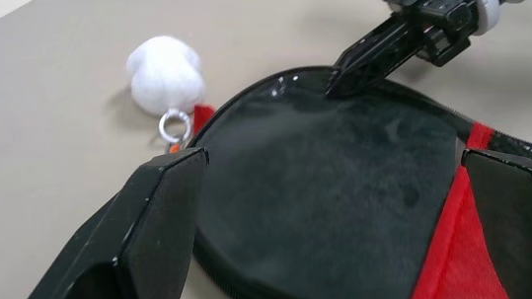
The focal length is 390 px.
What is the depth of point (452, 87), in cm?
29.5
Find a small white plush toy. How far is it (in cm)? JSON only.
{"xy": [163, 67], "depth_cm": 26.6}
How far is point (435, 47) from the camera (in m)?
0.25
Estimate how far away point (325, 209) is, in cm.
22.0
